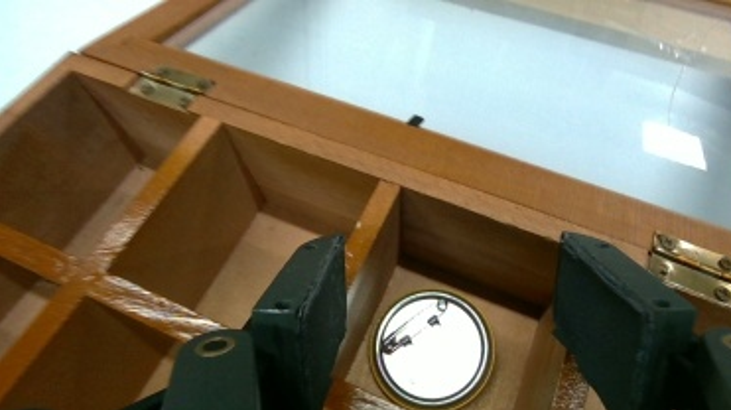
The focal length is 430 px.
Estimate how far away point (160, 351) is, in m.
0.149
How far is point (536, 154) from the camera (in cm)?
19.1
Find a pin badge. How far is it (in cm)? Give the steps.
Location: (434, 349)
Edges: (373, 352), (491, 352)
Size in the image = 491 - 373 = 118 px
Real size ≈ 4.1 cm
Distance = focal length × real size / size in the image = 430 × 4.1 / 118 = 14.9 cm
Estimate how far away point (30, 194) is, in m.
0.151
